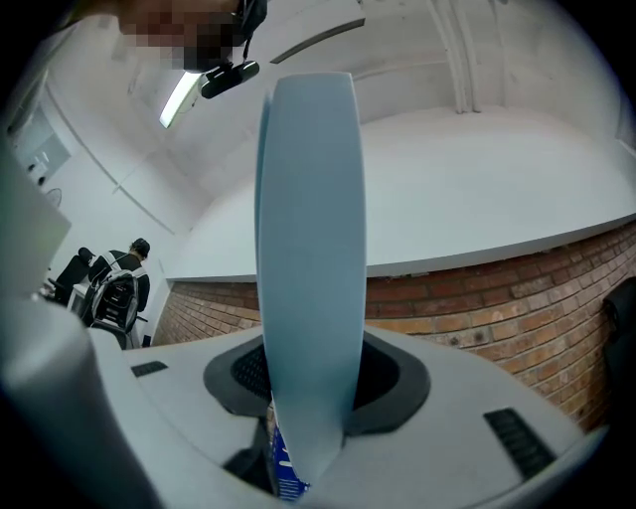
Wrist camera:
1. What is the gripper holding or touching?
It seems to be touching a smooth, pale blue-grey upright object, though it's unclear what that object is.
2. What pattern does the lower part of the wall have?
It has rows of reddish-brown and orange bricks with visible joints.
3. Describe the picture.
A fisheye view shows a tall pale blue-grey object rising between two dark pads on a light grey surface, in a white room with a low brick wall and a person seated in the background.
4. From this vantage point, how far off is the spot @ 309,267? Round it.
about 7 cm
